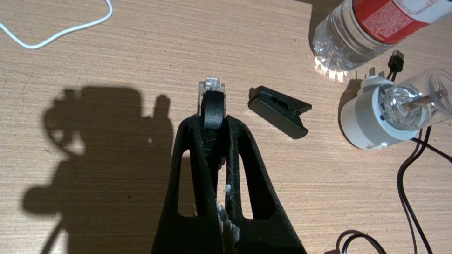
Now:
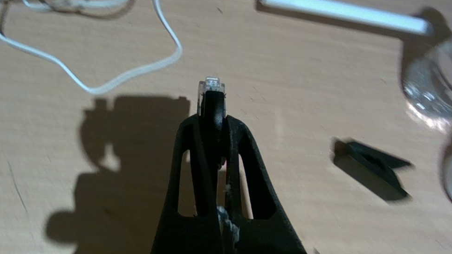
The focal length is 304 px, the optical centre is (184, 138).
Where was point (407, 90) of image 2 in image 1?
[314, 47]
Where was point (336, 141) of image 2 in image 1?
[251, 89]
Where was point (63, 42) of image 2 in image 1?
out of view
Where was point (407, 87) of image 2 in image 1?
[314, 45]
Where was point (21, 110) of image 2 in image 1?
out of view
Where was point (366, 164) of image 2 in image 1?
[272, 105]
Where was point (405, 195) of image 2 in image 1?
[307, 132]
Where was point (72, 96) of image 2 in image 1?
[10, 52]
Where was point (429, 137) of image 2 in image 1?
[330, 86]
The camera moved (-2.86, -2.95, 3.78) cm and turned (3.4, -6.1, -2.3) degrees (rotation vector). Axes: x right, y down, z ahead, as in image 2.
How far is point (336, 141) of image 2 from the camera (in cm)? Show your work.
Match in image 1: (251, 89)
Lens distortion: small
With the camera's turn undone = (251, 89) rotated by (-3.4, 6.1, 2.3) degrees = (287, 110)
Parallax in x = 287 − 336 = -49 px
Pixels from centre = 287 − 184 = 103 px
Depth = (focal length × move right − pixels from centre × move ahead) ÷ parallax = (304 × (-2.86) − 103 × 3.78) ÷ (-49) = (-869.44 − 389.34) ÷ (-49) = -1258.78 ÷ (-49) = 25.7 cm
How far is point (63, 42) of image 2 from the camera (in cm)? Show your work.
Match in image 1: out of view, so can't triangulate
Depth by eye ≈ 23.9 cm
